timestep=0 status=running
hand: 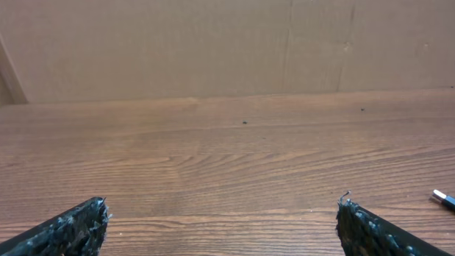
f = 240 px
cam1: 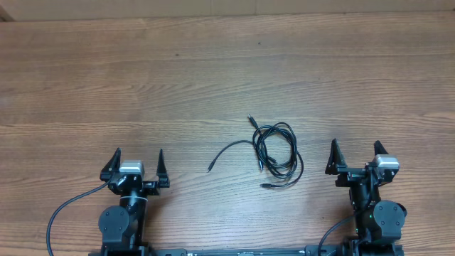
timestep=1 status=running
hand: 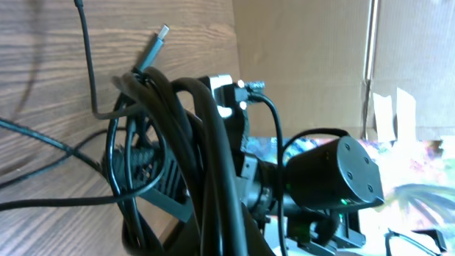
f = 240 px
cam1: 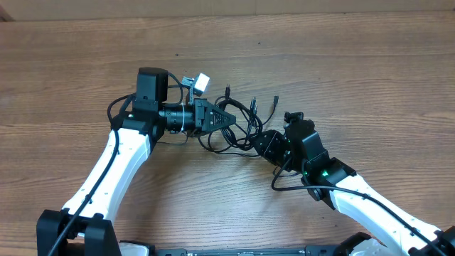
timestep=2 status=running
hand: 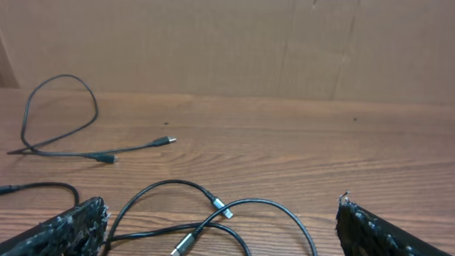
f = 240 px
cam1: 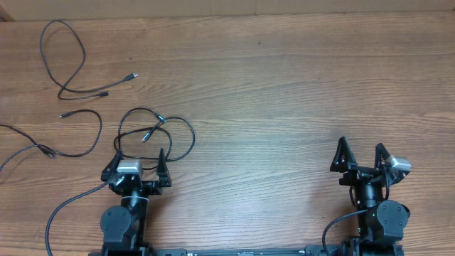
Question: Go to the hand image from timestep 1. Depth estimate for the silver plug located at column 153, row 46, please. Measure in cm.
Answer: 40.0

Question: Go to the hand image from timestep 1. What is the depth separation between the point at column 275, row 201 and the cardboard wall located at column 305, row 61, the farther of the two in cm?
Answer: 58.3

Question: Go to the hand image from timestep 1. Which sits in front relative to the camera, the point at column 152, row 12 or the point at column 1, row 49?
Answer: point at column 1, row 49

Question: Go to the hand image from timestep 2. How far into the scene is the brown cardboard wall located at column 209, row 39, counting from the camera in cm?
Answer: 55.9

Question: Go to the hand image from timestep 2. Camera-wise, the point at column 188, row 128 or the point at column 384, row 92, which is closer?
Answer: point at column 188, row 128

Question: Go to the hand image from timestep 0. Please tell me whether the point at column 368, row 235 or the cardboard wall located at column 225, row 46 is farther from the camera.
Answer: cardboard wall located at column 225, row 46

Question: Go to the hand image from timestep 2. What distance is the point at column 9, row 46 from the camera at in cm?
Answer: 55.5

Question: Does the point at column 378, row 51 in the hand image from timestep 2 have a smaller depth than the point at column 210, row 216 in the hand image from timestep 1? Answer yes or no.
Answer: No

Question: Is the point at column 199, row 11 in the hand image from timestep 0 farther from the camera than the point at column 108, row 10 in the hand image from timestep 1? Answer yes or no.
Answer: Yes

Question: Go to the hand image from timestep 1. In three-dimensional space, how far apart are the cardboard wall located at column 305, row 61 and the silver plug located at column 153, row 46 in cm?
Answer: 58.1

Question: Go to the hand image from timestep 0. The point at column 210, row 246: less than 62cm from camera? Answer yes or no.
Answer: Yes

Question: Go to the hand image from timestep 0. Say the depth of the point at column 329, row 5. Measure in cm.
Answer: 53.0

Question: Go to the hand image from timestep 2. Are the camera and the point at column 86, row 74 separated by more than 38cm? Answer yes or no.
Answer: Yes

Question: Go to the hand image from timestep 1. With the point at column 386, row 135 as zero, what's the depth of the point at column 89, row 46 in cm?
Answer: -56.2

